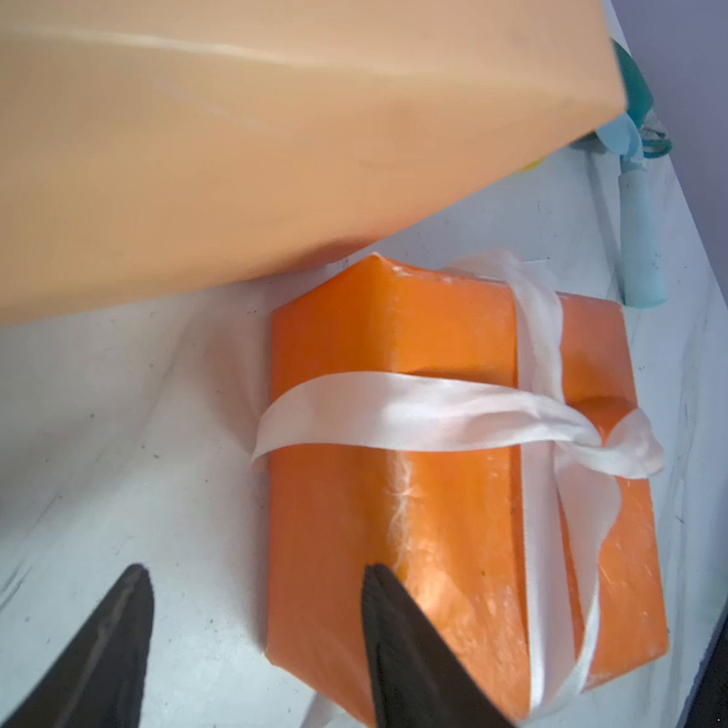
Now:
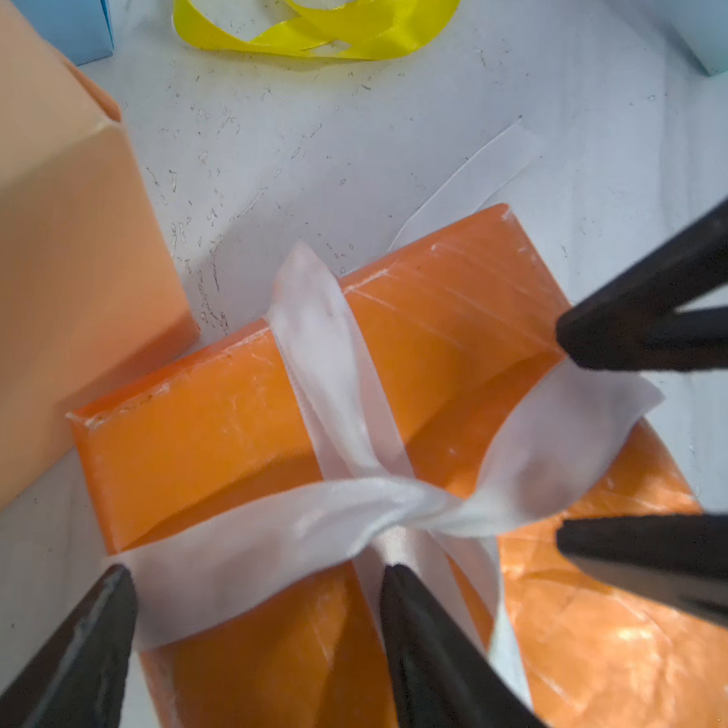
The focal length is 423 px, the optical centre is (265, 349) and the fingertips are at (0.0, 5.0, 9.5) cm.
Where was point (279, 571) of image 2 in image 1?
[520, 435]
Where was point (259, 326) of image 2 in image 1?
[498, 281]
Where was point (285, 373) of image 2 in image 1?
[516, 319]
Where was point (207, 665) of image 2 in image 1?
[435, 477]
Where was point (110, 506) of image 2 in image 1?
[398, 337]
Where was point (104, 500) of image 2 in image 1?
[393, 330]
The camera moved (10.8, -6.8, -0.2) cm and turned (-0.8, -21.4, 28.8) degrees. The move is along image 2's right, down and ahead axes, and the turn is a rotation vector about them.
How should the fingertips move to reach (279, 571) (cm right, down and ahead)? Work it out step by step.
Same point in image 1: (520, 435)
Lens distortion: small
Without the rotation = (520, 435) rotated by (0.8, 21.4, -28.8) degrees = (824, 224)
Parallax in x = 824 - 279 = 545 px
Pixels from centre = 824 - 265 = 559 px
Depth = (focal length × move right - pixels from centre × move ahead) / parallax = (423 × 10.8 - 559 × (-0.2)) / 545 = (4568.4 - (-111.8)) / 545 = 4680.2 / 545 = 8.6 cm
Right of the camera ≈ 0.3 cm
Down from the camera ≈ 4.2 cm
Offset = (right, down, depth) - fingertips = (0.3, 4.2, 8.6) - (0.0, 5.0, 9.5) = (0.3, -0.8, -0.9) cm
Between the fingers? maybe
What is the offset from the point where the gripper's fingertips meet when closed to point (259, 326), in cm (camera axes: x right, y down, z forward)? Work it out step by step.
Same point in image 1: (498, 281)
Lens distortion: small
Without the rotation = (498, 281) rotated by (0.8, 21.4, -28.8) degrees = (669, 66)
Parallax in x = 669 - 259 = 410 px
Pixels from centre = 669 - 265 = 404 px
Depth = (focal length × move right - pixels from centre × move ahead) / parallax = (423 × 10.8 - 404 × (-0.2)) / 410 = (4568.4 - (-80.8)) / 410 = 4649.2 / 410 = 11.3 cm
Right of the camera = (x - centre x) × depth / focal length = (259 - 265) × 11.3 / 423 = -0.2 cm
Down from the camera = (y - centre y) × depth / focal length = (326 - 349) × 11.3 / 423 = -0.6 cm
Offset = (right, down, depth) - fingertips = (-0.2, -0.6, 11.3) - (0.0, 5.0, 9.5) = (-0.2, -5.6, 1.8) cm
Between the fingers? no
